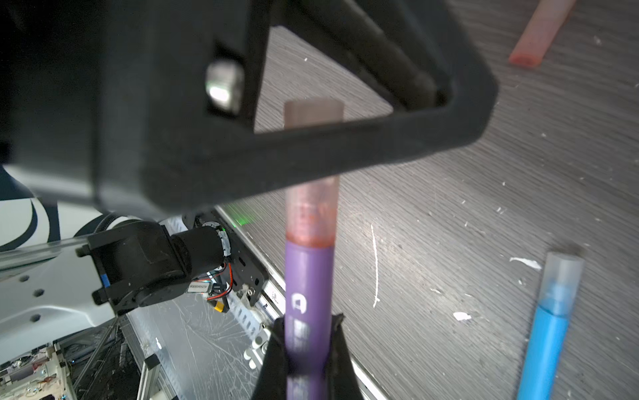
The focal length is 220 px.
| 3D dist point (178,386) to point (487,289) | 659 mm |
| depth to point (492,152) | 157 mm |
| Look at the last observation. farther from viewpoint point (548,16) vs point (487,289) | point (487,289) |
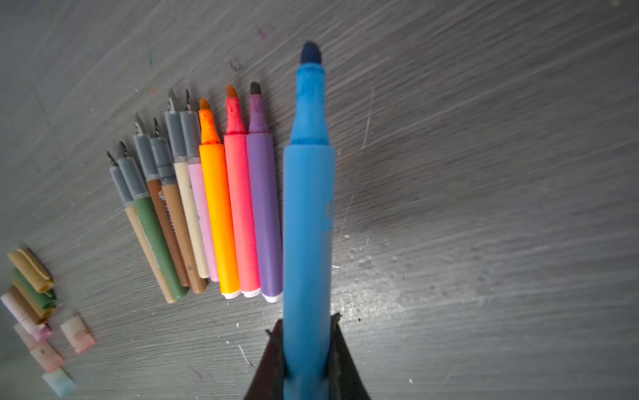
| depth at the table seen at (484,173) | 105 mm |
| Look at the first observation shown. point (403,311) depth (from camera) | 208 mm |
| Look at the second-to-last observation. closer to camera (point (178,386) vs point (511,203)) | point (511,203) |
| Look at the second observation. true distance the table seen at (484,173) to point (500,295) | 59 mm |
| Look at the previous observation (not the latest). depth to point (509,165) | 153 mm |
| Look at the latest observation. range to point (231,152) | 130 mm |
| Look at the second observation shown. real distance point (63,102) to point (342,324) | 280 mm |
